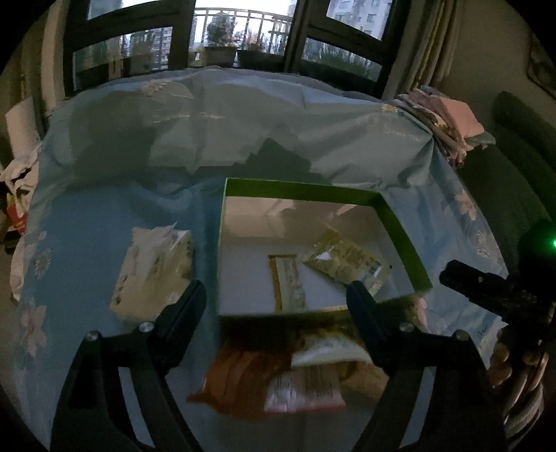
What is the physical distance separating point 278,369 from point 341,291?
14.5cm

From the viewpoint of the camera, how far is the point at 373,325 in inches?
3.05

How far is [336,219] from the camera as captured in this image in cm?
37.1

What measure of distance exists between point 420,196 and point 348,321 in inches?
18.50

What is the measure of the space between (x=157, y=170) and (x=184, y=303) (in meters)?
0.384

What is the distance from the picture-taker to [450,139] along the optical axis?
1.679ft

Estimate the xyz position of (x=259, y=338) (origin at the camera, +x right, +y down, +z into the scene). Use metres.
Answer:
(-0.020, 0.109, 0.188)

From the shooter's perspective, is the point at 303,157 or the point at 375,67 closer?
the point at 303,157

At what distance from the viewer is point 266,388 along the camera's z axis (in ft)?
0.480

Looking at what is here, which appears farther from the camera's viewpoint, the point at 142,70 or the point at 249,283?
the point at 142,70

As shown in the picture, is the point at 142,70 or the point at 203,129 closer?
the point at 203,129

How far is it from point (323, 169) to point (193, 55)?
2.974ft

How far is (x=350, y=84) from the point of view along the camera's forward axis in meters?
1.094

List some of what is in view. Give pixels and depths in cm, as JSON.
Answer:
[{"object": "green-rimmed box", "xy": [399, 228], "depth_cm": 30.0}, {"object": "long yellow snack bar", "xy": [287, 281], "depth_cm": 27.3}, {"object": "yellow snack packet", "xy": [344, 261], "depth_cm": 29.6}, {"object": "white tissue pack", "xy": [153, 271], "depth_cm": 19.1}]

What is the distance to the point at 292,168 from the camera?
1.531 feet

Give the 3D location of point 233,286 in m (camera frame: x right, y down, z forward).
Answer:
(-0.057, 0.074, 0.257)

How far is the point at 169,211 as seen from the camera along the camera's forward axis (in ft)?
1.010

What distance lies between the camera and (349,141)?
1.595 ft
